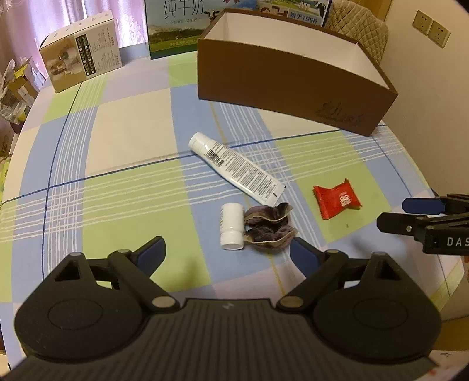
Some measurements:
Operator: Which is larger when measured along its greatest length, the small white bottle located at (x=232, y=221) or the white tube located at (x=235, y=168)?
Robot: the white tube
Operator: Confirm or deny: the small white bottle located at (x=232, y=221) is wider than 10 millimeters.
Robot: yes
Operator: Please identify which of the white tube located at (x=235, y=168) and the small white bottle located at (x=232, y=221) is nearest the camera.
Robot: the small white bottle
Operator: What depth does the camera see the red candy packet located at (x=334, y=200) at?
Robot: 262 millimeters
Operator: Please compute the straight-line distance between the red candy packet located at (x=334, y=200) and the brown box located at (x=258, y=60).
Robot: 226 millimeters
